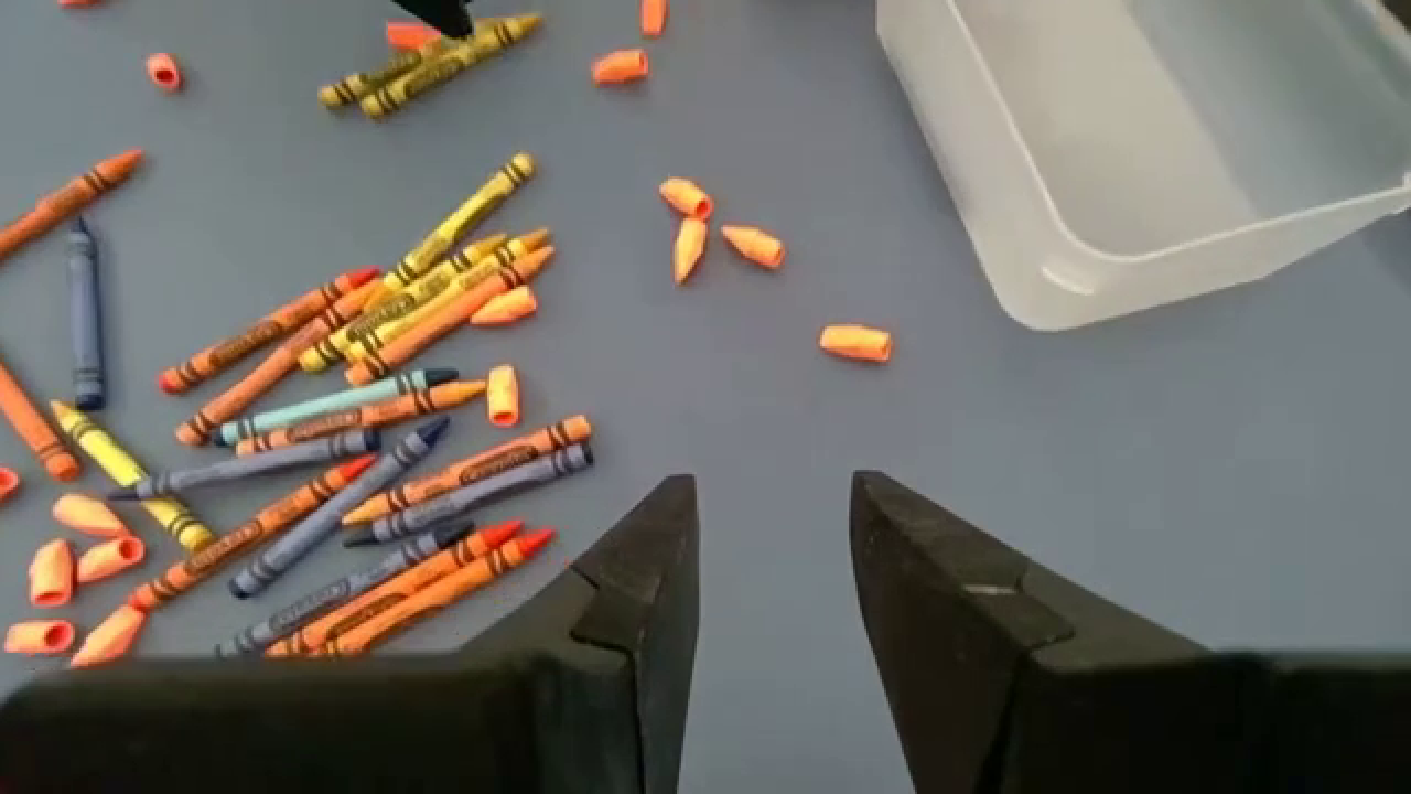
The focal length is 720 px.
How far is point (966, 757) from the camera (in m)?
0.069
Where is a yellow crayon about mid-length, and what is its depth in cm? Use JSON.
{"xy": [91, 437], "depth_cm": 26.4}
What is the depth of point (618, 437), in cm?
25.9
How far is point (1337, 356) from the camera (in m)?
0.253
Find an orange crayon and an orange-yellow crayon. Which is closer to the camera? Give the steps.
Orange crayon: pixel (296, 312), depth ≈ 27.9 cm
Orange-yellow crayon: pixel (448, 561), depth ≈ 24.3 cm
Depths: 24.3 < 27.9
Closer to the camera: orange-yellow crayon
